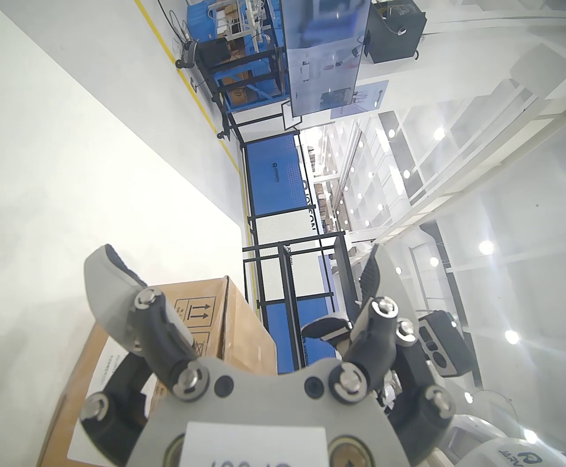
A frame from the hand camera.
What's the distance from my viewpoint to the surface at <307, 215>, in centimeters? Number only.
342.7

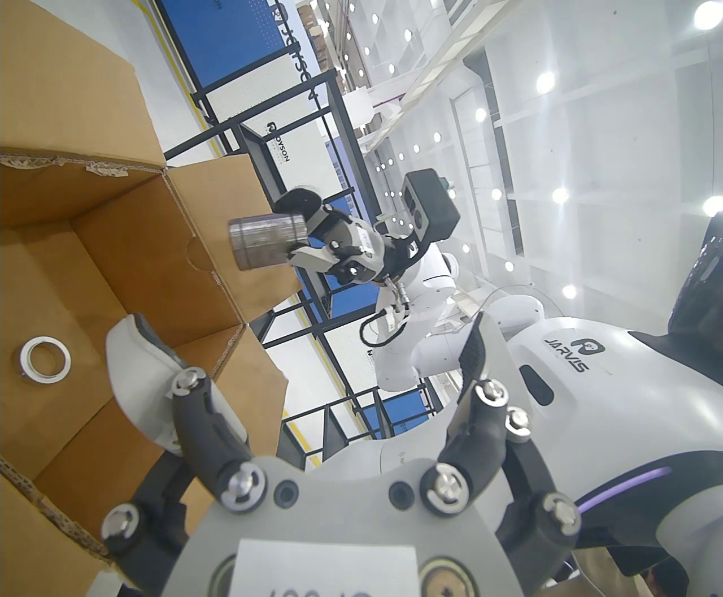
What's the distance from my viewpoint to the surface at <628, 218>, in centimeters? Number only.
345.7

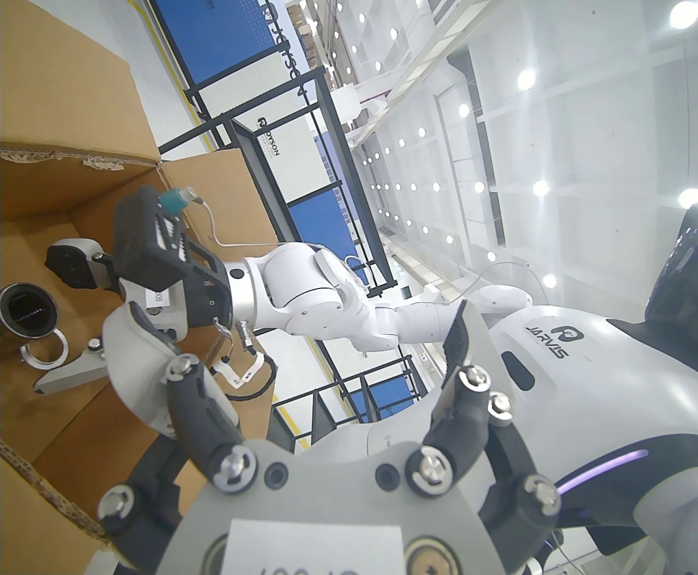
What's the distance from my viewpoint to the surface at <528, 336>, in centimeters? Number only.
35.2

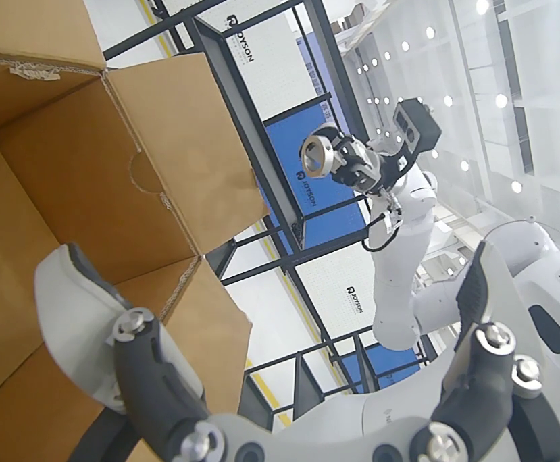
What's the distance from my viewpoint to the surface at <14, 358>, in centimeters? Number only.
32.2

